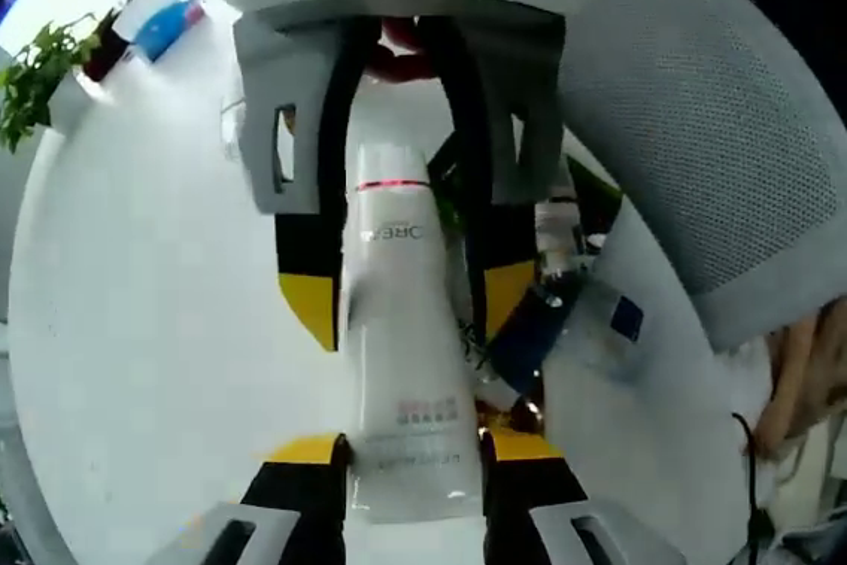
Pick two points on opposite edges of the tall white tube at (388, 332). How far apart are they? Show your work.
Real span ~ 4.6 cm
Edge pixels: (344, 335), (455, 328)
Apparent span = sqrt((455 - 344)**2 + (335 - 328)**2) = 111 px
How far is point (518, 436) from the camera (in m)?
0.10
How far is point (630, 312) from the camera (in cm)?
15.5
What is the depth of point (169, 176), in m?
0.22
